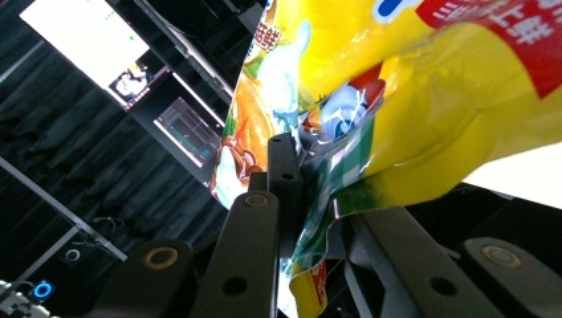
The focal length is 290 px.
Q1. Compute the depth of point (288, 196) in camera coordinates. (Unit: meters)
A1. 0.088 meters

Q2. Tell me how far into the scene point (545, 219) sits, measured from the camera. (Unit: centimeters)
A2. 99.1 centimeters

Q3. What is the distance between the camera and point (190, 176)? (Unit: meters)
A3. 2.528 meters

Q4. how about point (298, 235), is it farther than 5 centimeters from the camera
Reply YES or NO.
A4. YES

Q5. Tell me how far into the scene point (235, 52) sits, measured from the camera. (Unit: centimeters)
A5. 227.4 centimeters

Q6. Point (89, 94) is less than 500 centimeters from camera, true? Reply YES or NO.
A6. YES

